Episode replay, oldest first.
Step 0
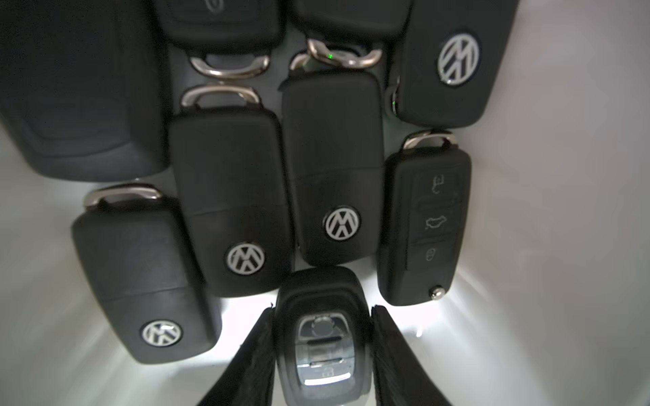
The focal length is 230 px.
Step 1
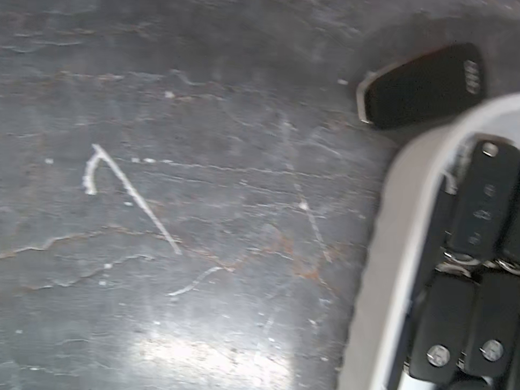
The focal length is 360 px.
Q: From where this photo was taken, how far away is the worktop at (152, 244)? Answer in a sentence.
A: Along the camera's viewing axis, the worktop at (152, 244) is 20.2 cm out.
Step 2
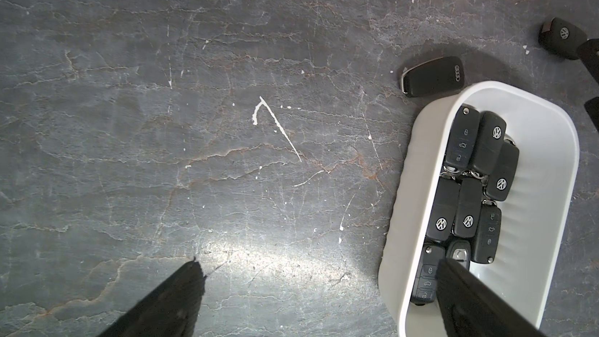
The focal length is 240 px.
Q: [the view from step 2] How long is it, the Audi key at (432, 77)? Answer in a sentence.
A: The true length of the Audi key at (432, 77), not its pixel size, is 6.8 cm.
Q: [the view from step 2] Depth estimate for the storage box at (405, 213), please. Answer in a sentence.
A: The camera depth at the storage box at (405, 213) is 23.0 cm.
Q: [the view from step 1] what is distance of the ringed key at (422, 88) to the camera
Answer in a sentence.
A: The distance from the camera to the ringed key at (422, 88) is 19.0 cm.
